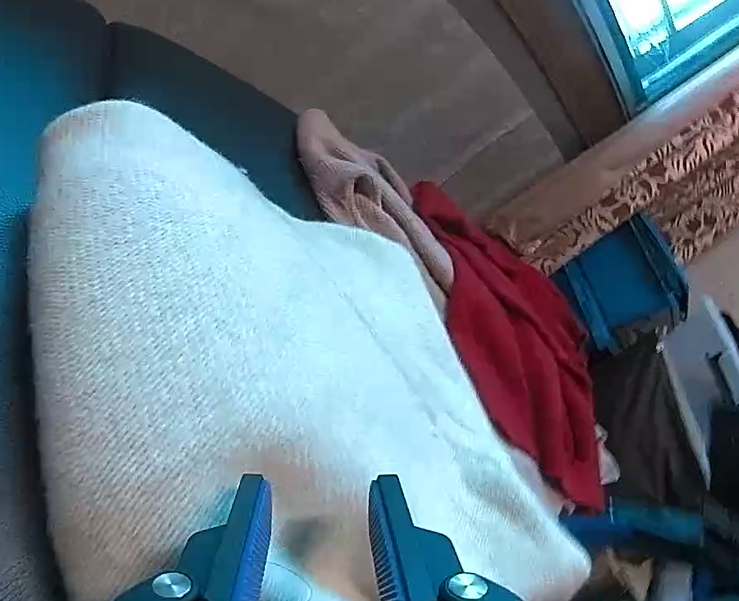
Depth of the point at (x=613, y=74) from the viewer, in millimetres? A rough figure will do.
~864 millimetres
The point at (x=546, y=403) vs the point at (x=551, y=304): is the first one nearer the camera? (Y/N)
Y
Which of the point at (x=582, y=390) and the point at (x=589, y=70) is at the greater distance from the camera?
the point at (x=589, y=70)
What's the distance from my viewpoint to the point at (x=461, y=141), in millimetres? A rough figure will do.
~908 millimetres
Find the distance between the point at (x=551, y=304) and the point at (x=589, y=70). (in millimetres) A rough figure will do.
~502 millimetres
Distance, the point at (x=582, y=390) to the point at (x=380, y=141), in millimetres? A rough figure will do.
~527 millimetres
Estimate how far from the lens the point at (x=380, y=141) is. (in millimetres) A rough figure will do.
~858 millimetres
